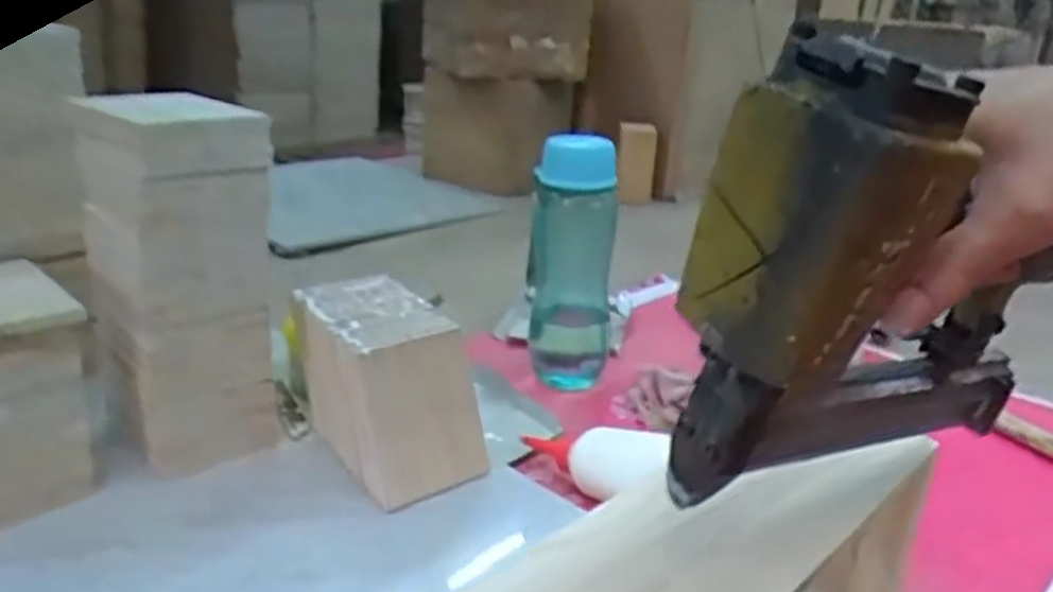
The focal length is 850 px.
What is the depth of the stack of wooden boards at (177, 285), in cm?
60.8
